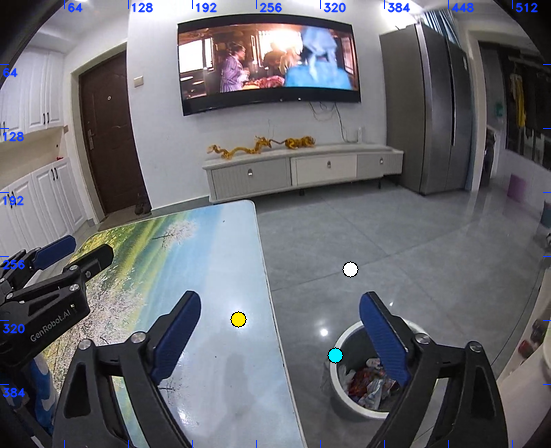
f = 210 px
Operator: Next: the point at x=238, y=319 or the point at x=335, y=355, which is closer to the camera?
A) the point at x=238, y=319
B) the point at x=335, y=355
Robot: A
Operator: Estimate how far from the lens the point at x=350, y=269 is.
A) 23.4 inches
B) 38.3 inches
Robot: B
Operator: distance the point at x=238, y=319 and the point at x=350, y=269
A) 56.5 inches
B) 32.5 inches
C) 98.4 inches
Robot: B
